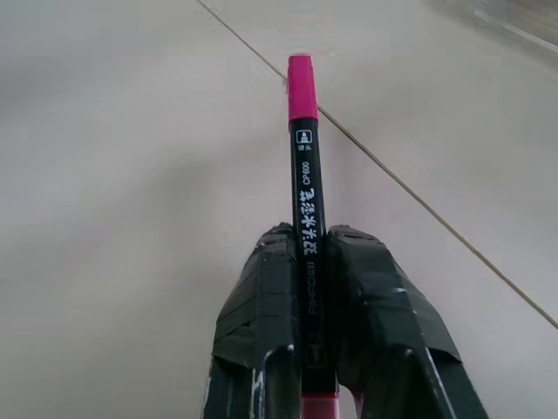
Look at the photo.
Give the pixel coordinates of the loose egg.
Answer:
Not in frame.
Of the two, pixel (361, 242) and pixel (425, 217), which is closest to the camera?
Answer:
Pixel (361, 242).
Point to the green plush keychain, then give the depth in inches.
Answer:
Not in this picture.
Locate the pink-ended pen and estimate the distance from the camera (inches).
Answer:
(304, 214), 4 in
